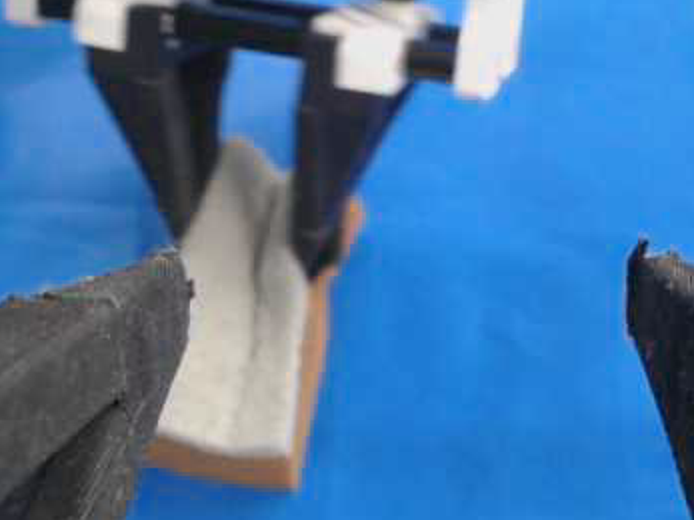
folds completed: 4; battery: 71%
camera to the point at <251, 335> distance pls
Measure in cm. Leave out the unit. 37.6
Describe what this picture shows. Over a bright blue surface, a black gripper with white parts pinches a pale grey, cloth-like piece lying on something orange-brown, while the dark fingers of another gripper frame the view in the foreground.
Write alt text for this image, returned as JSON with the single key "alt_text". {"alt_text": "A black and white gripper pinching a pale grey, soft-looking piece on an orange-brown object, seen between two dark gripper fingers against a blue background."}
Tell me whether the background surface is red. No, it isn't.
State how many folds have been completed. 4 folds
